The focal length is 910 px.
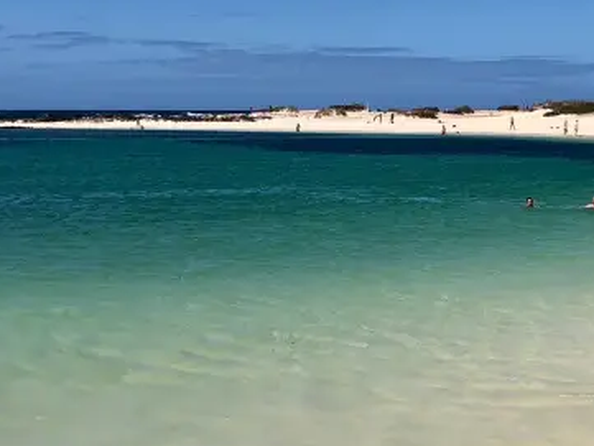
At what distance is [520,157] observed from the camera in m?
64.9

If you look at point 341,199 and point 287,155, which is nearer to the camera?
point 341,199

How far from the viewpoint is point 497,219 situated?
2596 cm

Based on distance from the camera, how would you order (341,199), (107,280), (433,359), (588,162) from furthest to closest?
(588,162), (341,199), (107,280), (433,359)

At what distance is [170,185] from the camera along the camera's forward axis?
1712 inches

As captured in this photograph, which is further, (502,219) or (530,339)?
(502,219)

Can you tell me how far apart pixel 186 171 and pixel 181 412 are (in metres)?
44.0

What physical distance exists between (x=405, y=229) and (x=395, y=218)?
287cm

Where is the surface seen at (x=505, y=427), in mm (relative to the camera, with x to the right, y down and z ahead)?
(1977, 1932, 8504)

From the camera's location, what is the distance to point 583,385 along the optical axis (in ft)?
31.4

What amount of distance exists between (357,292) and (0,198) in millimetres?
24644

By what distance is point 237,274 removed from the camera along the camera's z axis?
58.0 ft

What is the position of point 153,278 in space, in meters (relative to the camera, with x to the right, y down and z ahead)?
(-2.53, 1.00, 17.40)

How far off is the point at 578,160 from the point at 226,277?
47665 mm

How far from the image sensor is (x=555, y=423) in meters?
8.48

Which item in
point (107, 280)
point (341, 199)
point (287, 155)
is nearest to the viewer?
point (107, 280)

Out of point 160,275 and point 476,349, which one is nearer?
point 476,349

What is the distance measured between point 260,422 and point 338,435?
0.86 metres

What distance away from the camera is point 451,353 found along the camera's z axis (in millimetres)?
11173

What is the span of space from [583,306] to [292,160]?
51331 millimetres

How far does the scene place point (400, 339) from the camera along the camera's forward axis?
1195cm

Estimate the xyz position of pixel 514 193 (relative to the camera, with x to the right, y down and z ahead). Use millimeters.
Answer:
(8685, -1157, 35525)

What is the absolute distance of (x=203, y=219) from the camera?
28.0m
